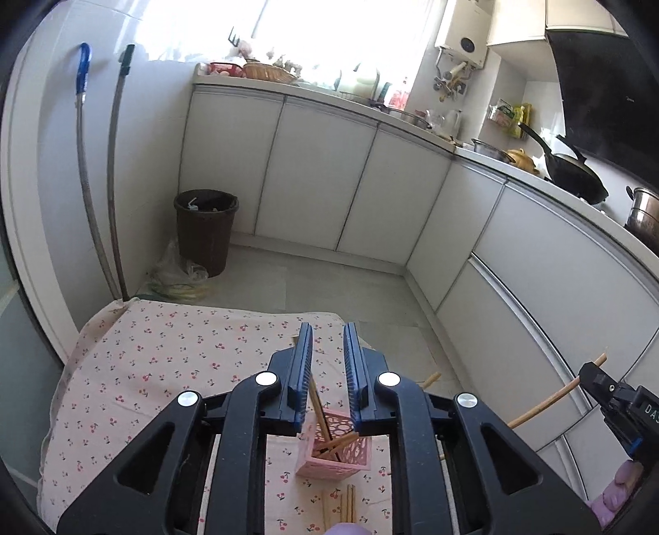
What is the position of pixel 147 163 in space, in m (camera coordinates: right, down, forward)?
(-0.611, -0.354, 0.638)

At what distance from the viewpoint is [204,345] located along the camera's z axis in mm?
408

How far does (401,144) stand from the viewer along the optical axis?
990mm

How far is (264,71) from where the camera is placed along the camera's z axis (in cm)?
82.5

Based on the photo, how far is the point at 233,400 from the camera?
0.07 meters

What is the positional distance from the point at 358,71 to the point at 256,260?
111.4 cm

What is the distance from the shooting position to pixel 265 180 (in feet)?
3.35

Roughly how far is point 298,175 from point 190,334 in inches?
32.05

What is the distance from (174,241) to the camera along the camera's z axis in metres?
0.86

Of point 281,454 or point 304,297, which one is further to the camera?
point 304,297

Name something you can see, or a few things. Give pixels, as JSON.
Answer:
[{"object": "pink basket", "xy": [336, 455]}]

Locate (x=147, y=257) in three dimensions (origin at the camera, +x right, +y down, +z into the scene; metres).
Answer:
(-0.695, -0.046, 0.794)

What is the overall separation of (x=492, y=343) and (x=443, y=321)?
29.1cm

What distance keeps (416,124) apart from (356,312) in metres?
0.97

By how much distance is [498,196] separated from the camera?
0.76 metres

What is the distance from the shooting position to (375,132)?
0.95 metres

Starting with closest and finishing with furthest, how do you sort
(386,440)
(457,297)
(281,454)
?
(281,454)
(386,440)
(457,297)

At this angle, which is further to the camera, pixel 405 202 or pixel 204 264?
pixel 405 202
